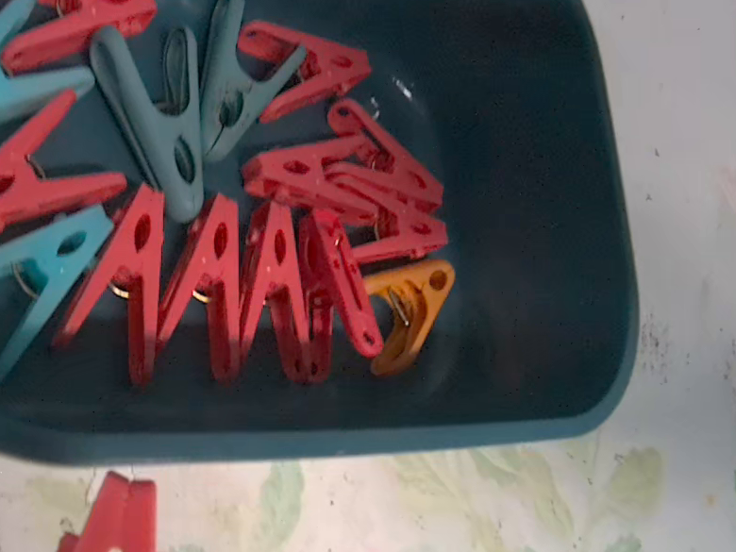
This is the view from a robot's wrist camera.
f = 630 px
Estimate depth: the dark teal storage box near (545, 188). (in millimetres) Leave out the unit.
=> 264
Estimate depth: the point at (291, 465). (in millimetres) Leave out the unit.
=> 215
Estimate depth: the point at (593, 436). (in millimetres) Leave out the unit.
=> 347
